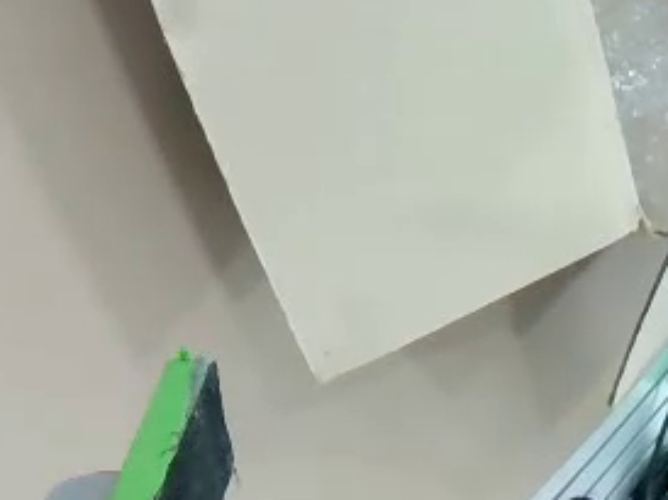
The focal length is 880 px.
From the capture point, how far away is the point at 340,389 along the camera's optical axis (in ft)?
1.195

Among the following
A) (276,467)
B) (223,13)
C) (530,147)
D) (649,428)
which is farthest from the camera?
(649,428)

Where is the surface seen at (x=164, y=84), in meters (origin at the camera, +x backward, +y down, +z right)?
(-0.290, -0.054, -0.058)

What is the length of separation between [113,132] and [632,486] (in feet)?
2.364

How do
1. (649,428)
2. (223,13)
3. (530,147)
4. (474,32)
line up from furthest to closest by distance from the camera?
(649,428)
(530,147)
(474,32)
(223,13)

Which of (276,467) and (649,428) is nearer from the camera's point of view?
(276,467)

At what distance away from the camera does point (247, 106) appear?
25.4 centimetres

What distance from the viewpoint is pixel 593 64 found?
0.905 ft

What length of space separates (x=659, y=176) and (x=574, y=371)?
0.164m

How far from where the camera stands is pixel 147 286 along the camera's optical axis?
30.0cm

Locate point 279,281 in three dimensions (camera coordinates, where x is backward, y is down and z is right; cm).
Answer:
(-27.8, 1.0, -1.7)

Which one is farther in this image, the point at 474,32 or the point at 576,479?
the point at 576,479

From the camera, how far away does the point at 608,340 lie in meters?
0.487

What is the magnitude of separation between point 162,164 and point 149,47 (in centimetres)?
3.9

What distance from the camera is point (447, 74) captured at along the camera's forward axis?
0.867ft

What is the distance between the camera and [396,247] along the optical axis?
0.283 m

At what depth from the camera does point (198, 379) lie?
0.461ft

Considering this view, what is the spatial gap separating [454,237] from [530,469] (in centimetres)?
22.2

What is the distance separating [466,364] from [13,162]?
0.234 meters

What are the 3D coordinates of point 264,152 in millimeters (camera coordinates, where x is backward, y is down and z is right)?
(-260, -28, -21)

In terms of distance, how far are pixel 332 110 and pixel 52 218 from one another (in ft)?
0.316

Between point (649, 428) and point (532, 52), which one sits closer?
point (532, 52)

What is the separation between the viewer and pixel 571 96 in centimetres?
27.8
